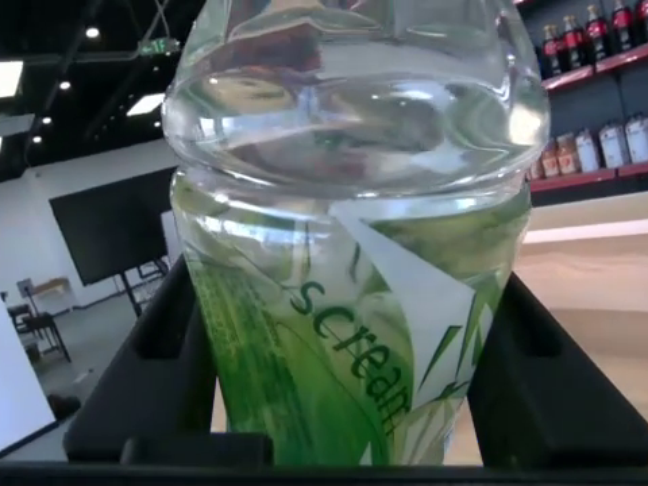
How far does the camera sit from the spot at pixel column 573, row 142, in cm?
About 198.9 centimeters.

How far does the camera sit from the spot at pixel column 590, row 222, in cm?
About 61.9 centimeters.

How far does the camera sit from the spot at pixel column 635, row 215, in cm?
About 58.1 centimeters.

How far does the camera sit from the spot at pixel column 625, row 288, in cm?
About 70.2 centimeters.

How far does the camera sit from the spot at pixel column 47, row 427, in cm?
About 315.8 centimeters.

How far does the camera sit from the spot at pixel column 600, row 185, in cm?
About 199.0 centimeters.

